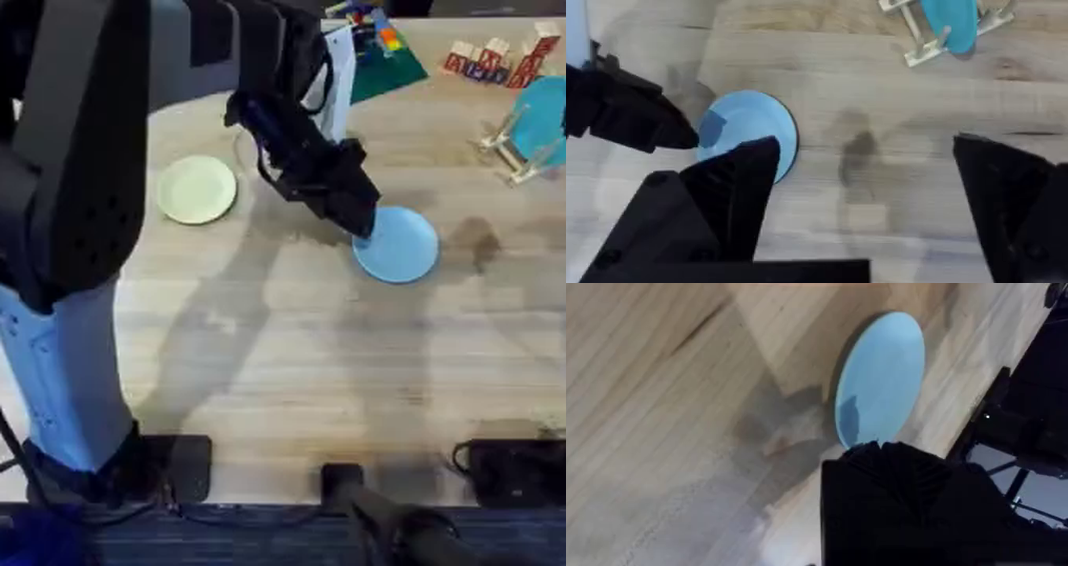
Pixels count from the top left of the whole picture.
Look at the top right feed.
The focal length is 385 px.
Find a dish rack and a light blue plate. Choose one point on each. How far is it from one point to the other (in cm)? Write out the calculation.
Dish rack: at (914, 21), depth ≈ 43.1 cm
Light blue plate: at (756, 130), depth ≈ 43.5 cm
Gap in the image plane ≈ 21.5 cm
Depth gap = 43.5 - 43.1 = 0.4 cm
Straight-line distance = √(gap in the image plane² + depth gap²) = √(21.5² + 0.4²) = 21.5 cm
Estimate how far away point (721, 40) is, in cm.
44.9
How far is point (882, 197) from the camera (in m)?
0.427
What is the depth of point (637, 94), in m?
0.328
